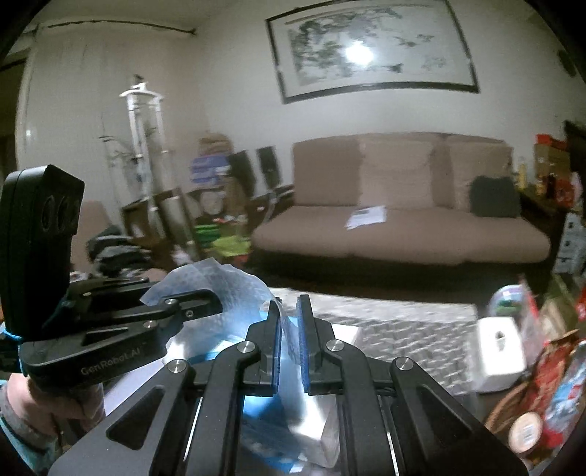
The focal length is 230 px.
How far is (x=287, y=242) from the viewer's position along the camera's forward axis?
1.298 metres

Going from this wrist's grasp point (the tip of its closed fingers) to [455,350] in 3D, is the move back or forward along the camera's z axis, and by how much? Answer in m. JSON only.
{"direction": "forward", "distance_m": 0.269}

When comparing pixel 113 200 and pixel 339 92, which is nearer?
pixel 113 200

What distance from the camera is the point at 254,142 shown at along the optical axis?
1.947 m

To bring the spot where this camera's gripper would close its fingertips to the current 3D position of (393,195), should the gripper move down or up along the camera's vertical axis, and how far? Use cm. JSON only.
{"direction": "up", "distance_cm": 34.5}

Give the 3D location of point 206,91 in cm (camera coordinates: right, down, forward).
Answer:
(-89.2, -165.7, 192.8)

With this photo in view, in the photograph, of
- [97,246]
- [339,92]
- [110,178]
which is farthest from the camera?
[339,92]

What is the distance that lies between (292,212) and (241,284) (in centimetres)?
152.7

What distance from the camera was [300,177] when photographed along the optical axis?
1.729 meters

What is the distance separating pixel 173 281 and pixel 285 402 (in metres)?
0.098

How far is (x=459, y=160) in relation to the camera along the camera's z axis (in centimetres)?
108.6

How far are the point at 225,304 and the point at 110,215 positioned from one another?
5.538 ft

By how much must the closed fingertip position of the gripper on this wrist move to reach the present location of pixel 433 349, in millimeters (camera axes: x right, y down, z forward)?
(365, 231, 303)

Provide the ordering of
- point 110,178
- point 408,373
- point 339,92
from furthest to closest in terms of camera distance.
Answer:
point 339,92 → point 110,178 → point 408,373

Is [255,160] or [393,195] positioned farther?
[255,160]

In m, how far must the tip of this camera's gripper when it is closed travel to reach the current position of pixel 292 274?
1.259

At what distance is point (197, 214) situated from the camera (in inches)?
81.30

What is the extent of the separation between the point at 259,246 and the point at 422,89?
1711mm

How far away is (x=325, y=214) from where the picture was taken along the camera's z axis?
1496 mm

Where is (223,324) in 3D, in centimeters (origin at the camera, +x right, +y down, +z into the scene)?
(-4.0, 5.2, 13.1)

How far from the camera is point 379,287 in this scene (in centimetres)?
112.5

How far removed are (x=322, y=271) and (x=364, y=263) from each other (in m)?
0.251

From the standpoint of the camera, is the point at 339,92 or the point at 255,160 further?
the point at 255,160

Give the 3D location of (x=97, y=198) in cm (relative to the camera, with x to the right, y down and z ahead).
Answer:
(-134.9, -31.7, 114.6)

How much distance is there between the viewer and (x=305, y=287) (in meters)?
1.323

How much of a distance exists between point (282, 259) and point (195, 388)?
130.6 centimetres

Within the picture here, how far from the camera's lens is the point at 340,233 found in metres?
1.194
